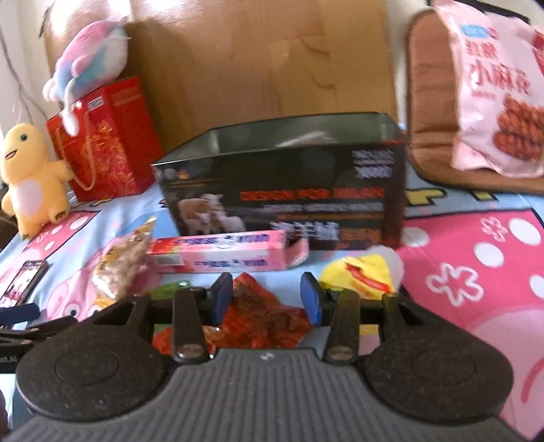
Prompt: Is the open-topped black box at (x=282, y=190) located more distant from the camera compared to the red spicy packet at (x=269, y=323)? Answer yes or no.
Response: Yes

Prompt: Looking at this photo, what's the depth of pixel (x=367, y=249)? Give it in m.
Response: Approximately 0.180 m

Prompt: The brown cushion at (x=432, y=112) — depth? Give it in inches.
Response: Approximately 11.3 in

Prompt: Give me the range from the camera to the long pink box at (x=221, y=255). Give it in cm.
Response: Approximately 18.2 cm

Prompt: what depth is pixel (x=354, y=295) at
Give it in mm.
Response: Approximately 90 mm

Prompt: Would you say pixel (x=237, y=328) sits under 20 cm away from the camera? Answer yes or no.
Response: Yes

